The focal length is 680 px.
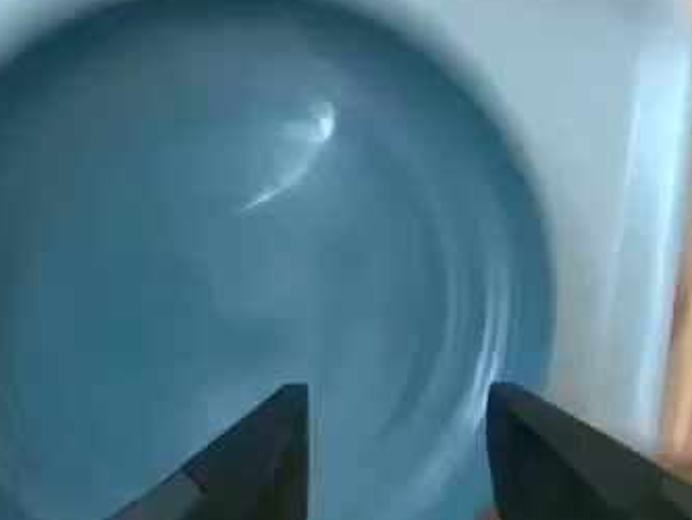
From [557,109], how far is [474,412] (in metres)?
0.15

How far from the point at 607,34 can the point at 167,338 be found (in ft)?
0.84

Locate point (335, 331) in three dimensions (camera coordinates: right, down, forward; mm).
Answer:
(-5, 32, 294)

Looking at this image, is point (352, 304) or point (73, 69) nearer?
point (73, 69)

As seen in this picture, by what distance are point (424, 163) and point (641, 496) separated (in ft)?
0.82

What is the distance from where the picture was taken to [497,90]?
1.049 feet

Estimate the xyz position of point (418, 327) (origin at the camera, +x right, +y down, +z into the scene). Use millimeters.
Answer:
(33, 31, 305)

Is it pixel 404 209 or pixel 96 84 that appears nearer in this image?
pixel 96 84

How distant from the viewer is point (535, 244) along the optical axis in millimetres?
323

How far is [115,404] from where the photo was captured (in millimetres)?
264

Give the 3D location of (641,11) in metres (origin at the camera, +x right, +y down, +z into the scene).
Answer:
(0.147, -0.124, 0.341)

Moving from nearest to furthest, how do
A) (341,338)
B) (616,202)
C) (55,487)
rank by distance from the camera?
(55,487), (341,338), (616,202)

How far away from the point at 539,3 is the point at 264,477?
31.3cm

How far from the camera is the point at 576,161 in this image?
333mm

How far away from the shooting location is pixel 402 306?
30.3cm

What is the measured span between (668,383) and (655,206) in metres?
0.09

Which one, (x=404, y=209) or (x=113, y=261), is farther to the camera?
(x=404, y=209)

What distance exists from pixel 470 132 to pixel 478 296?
76mm

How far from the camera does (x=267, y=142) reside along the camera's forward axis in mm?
286

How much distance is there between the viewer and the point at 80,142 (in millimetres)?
263

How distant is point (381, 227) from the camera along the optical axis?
0.30 m

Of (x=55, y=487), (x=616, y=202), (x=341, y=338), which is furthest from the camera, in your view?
(x=616, y=202)

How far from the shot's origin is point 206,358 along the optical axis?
276 millimetres
